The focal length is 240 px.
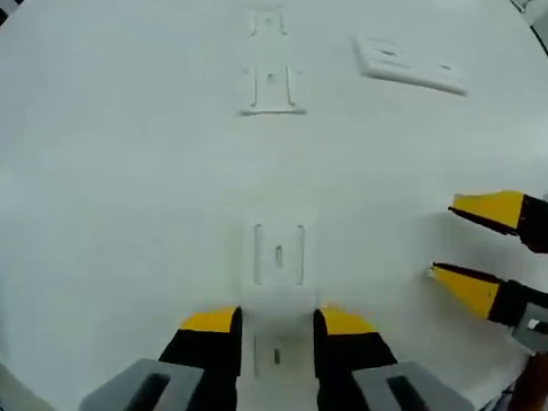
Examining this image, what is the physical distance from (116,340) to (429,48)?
336mm

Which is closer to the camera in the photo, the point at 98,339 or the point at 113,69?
the point at 98,339

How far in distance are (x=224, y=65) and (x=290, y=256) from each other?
0.127m

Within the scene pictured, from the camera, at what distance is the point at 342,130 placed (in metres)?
0.132

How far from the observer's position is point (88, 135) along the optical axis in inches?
5.21

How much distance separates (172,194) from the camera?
0.128 meters

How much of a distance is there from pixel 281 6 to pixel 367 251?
193mm

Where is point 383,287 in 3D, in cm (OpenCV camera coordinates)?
(6.4, 4.9, 12.4)

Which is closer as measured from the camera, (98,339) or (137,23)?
(98,339)

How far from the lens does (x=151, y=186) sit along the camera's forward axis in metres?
0.129

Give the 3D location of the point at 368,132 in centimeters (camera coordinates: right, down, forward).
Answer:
(5.8, -4.4, 13.2)

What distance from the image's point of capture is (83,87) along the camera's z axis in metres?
0.137

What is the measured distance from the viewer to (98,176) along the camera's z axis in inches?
5.09

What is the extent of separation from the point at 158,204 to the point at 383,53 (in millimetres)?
188

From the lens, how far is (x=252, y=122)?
0.435 feet

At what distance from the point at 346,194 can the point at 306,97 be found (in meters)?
0.063

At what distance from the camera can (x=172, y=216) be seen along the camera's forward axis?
127mm

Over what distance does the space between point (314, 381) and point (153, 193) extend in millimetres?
152

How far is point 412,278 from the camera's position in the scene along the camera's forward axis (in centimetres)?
12.4

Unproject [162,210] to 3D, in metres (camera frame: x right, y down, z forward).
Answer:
(-0.064, 0.003, 0.127)
